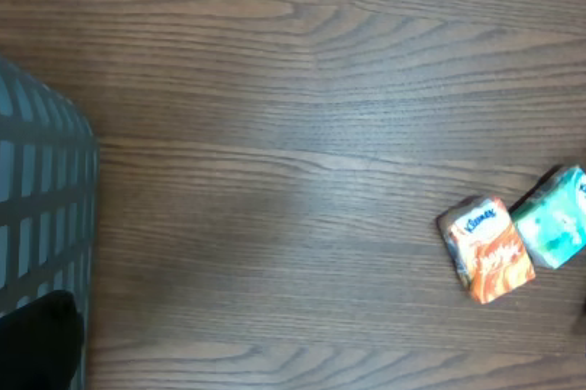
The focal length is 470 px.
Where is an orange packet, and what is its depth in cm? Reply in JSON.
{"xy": [488, 251], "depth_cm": 37.6}
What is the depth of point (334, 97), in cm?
39.7
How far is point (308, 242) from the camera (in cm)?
39.4
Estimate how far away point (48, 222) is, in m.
0.247
